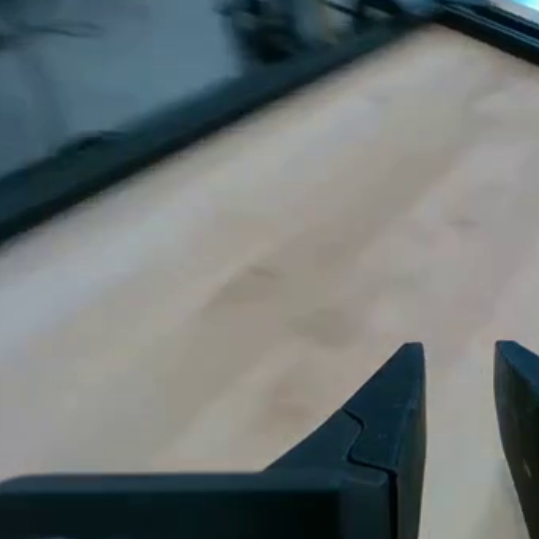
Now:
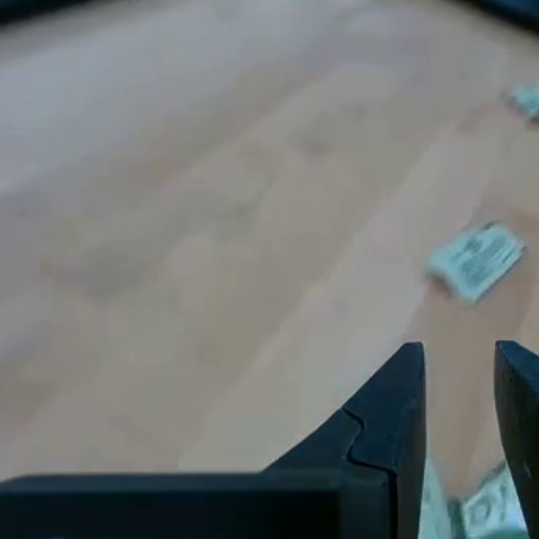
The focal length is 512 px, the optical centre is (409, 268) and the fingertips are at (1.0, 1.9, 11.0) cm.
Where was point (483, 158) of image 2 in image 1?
out of view
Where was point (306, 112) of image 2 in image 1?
[452, 192]
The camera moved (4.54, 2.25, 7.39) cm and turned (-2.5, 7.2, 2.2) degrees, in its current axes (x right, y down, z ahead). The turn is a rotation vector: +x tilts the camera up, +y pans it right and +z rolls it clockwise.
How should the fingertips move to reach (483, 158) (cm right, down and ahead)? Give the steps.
Same point in image 1: out of view, so can't triangulate
Depth ≈ 34.4 cm
Right of the camera = (x - centre x) * depth / focal length = (483 - 409) * 34.4 / 512 = 5.0 cm
Down from the camera = (y - centre y) * depth / focal length = (158 - 268) * 34.4 / 512 = -7.4 cm
Offset = (right, down, depth) - fingertips = (5.0, -7.4, 34.4) - (1.0, 1.9, 11.0) = (4.0, -9.3, 23.4) cm
Would closing now pinch that exact spot? no
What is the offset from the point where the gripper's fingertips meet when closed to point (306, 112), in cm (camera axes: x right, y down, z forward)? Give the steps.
Same point in image 1: (452, 192)
Lens distortion: small
Without the rotation = (452, 192) rotated by (2.5, -7.2, -2.2) degrees = (384, 169)
Parallax in x = 384 - 306 = 78 px
Pixels from centre = 384 - 409 = -25 px
Depth = (focal length * move right - pixels from centre * move ahead) / parallax = (512 * 4.54 - (-25) * 7.39) / 78 = (2324.48 - (-184.75)) / 78 = 2509.23 / 78 = 32.2 cm
Right of the camera = (x - centre x) * depth / focal length = (306 - 409) * 32.2 / 512 = -6.5 cm
Down from the camera = (y - centre y) * depth / focal length = (112 - 268) * 32.2 / 512 = -9.8 cm
Offset = (right, down, depth) - fingertips = (-6.5, -9.8, 32.2) - (1.0, 1.9, 11.0) = (-7.5, -11.7, 21.2) cm
Would closing now pinch that exact spot? no
